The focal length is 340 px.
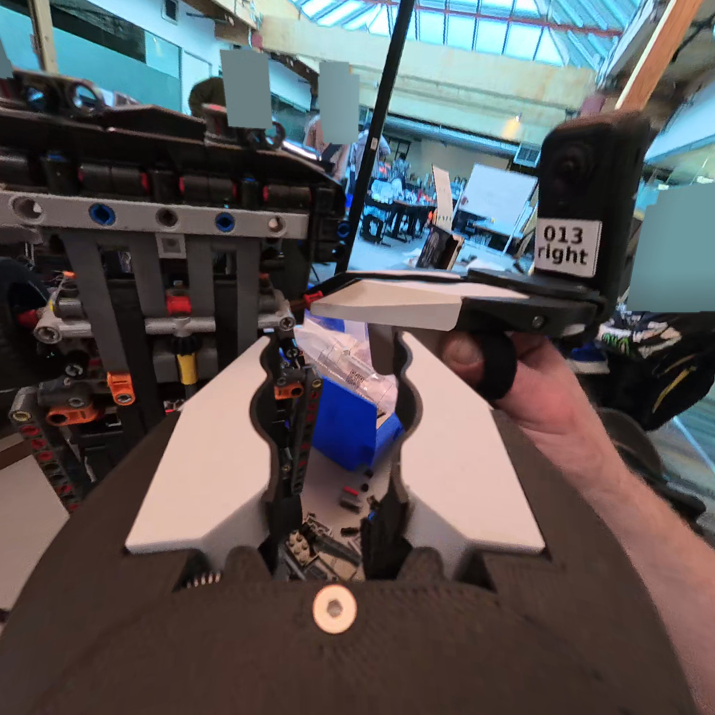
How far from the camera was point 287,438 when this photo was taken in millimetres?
176

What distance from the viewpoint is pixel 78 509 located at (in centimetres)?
6.2

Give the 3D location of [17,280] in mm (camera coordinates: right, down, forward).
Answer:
(-121, -27, 116)

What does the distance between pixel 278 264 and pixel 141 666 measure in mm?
120

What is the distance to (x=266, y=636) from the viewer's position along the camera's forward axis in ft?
0.145

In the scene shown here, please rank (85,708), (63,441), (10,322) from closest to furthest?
(85,708) < (10,322) < (63,441)

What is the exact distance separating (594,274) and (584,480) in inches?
4.46

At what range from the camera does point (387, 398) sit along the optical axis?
1.331 ft

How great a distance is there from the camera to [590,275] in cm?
20.4

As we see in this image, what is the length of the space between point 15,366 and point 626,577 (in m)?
0.170

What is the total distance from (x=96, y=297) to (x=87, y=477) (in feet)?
0.279

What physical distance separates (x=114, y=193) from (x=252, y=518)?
100mm

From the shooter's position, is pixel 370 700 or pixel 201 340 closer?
pixel 370 700

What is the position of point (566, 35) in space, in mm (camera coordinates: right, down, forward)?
(2943, -4569, 5303)

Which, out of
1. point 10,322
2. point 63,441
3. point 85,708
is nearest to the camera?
point 85,708

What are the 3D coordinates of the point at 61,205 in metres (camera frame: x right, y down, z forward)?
(-0.082, -0.041, 0.091)

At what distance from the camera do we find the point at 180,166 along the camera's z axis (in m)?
0.104

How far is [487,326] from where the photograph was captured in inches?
6.35

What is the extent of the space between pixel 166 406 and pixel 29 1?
7.525 meters

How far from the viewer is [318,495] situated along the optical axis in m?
0.333

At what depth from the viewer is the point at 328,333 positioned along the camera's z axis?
1.203ft

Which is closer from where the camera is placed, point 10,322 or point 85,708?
point 85,708
